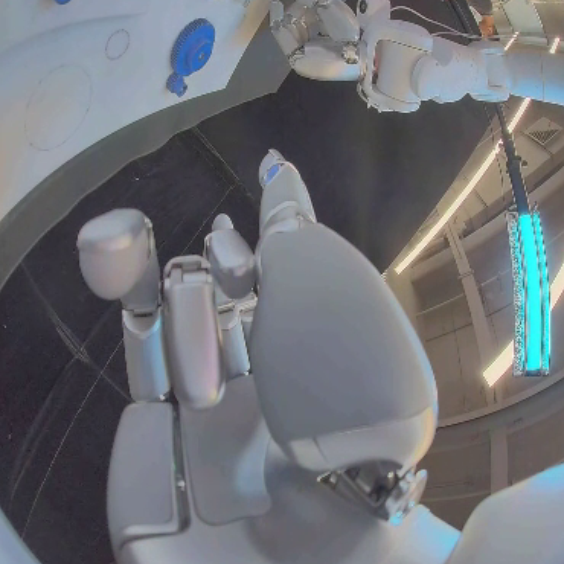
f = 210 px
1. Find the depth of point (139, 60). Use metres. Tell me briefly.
Around 0.119 meters.
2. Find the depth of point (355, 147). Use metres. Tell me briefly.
Around 0.966 meters.
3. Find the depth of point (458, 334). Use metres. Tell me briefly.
Around 2.178 meters.
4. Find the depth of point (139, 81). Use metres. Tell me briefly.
Around 0.140 meters.
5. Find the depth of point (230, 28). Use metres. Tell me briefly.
Around 0.189 meters.
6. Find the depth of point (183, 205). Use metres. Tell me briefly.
Around 0.802 meters.
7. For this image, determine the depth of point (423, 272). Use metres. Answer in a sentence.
That's 2.675 meters.
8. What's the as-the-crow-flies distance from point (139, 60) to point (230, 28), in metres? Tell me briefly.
About 0.149 meters apart.
